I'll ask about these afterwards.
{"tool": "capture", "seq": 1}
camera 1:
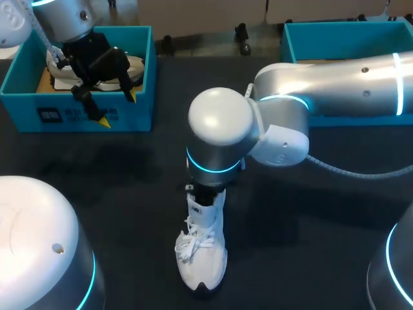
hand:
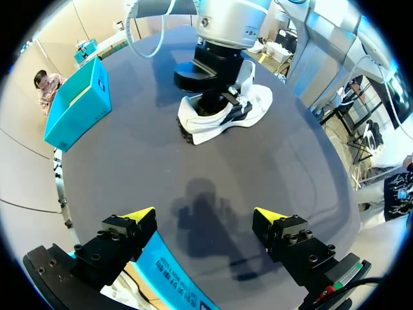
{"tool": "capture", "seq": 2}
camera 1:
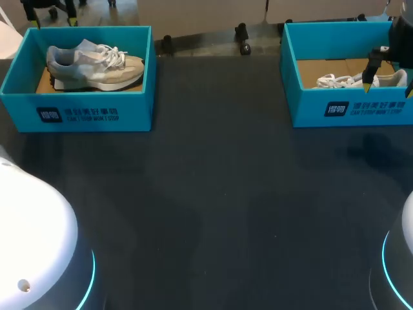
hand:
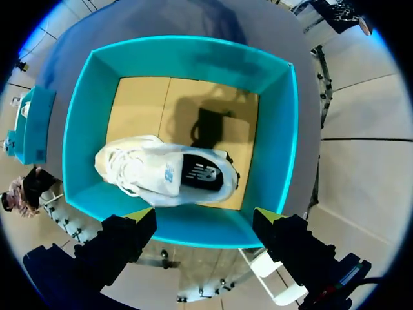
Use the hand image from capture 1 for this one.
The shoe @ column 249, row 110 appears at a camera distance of 32.7 centimeters.
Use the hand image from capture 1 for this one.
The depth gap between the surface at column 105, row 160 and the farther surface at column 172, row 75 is 10.2 centimeters.
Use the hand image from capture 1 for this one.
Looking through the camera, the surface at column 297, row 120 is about 37.4 centimeters away.
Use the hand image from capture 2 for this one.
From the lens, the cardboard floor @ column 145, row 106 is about 27.6 centimeters away.
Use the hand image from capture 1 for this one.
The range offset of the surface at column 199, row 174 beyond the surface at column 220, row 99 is 5.8 centimeters.
